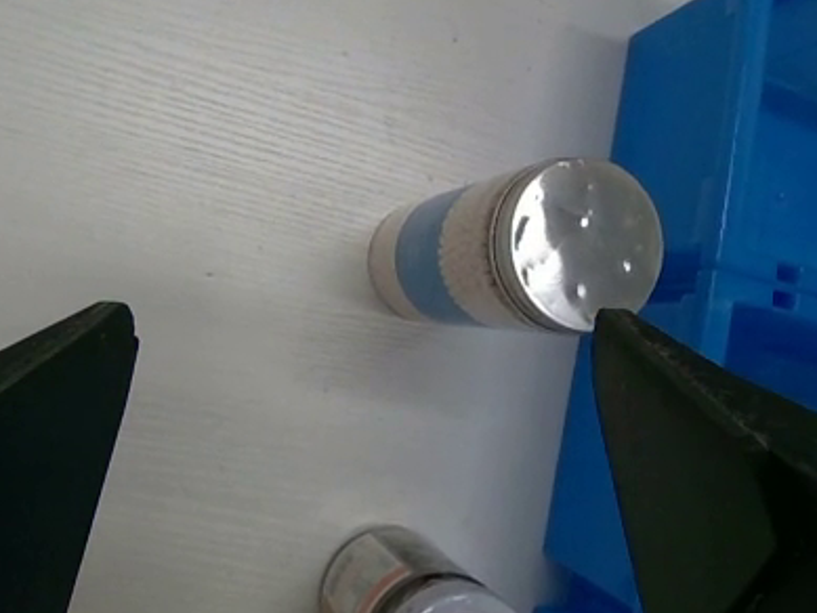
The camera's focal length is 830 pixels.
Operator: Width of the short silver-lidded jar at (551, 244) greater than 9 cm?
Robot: no
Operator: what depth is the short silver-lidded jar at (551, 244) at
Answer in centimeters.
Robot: 26.2
